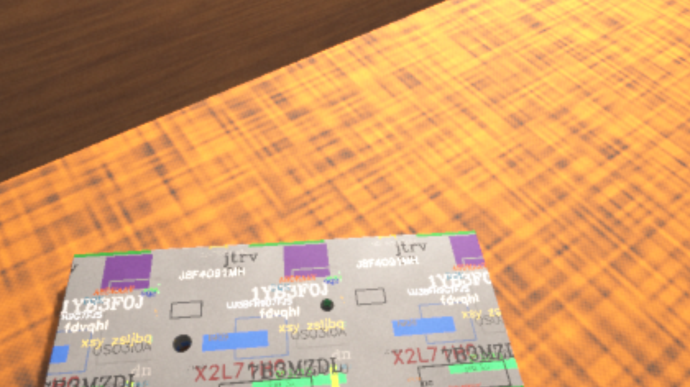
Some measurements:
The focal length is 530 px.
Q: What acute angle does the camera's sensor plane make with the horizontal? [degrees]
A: 37
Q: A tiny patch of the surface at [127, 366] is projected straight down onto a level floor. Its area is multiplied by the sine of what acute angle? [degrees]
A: 90
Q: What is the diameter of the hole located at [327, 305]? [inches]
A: 0.2
